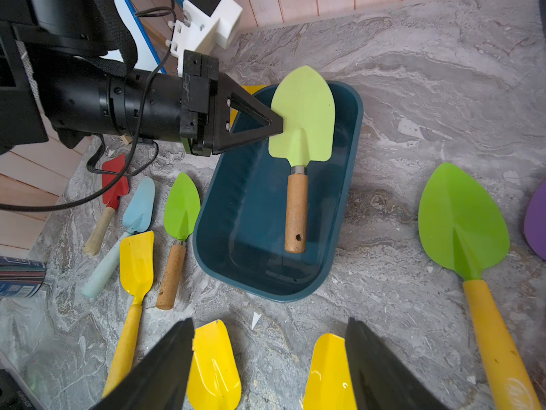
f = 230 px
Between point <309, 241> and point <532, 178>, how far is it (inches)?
9.2 inches.

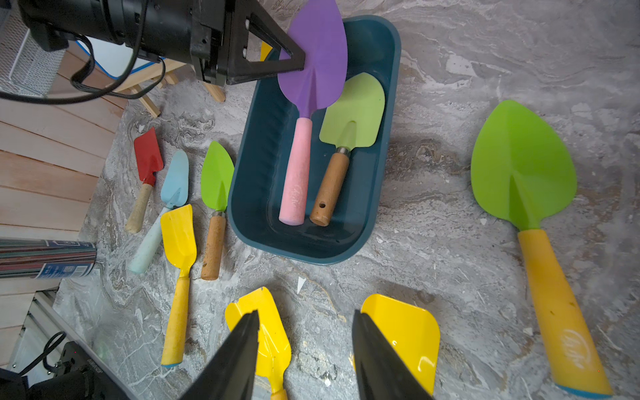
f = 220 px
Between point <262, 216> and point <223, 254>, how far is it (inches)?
3.5 inches.

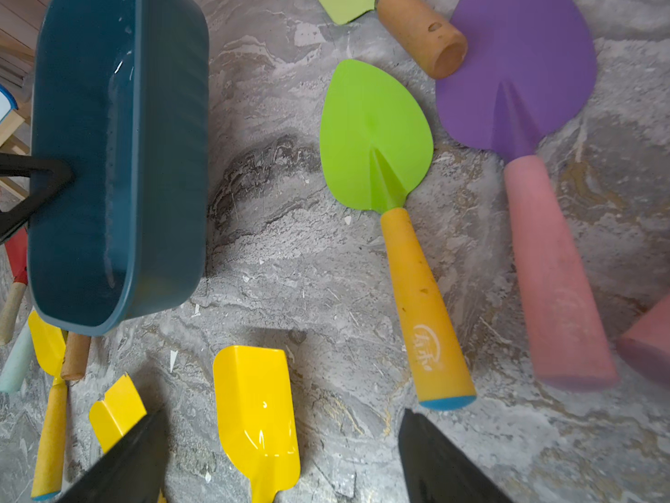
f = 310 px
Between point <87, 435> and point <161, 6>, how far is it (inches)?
15.1 inches.

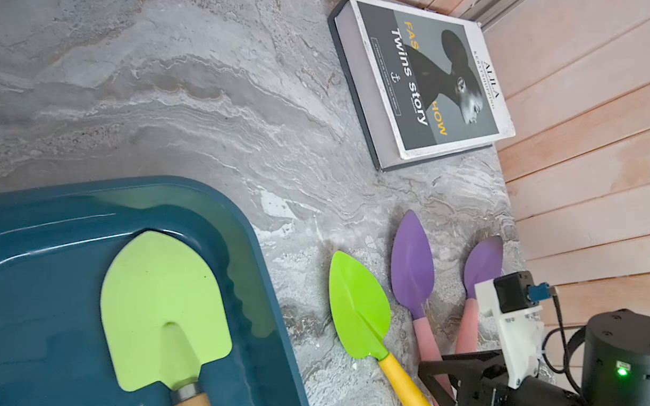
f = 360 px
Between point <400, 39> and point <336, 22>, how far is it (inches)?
2.9 inches.

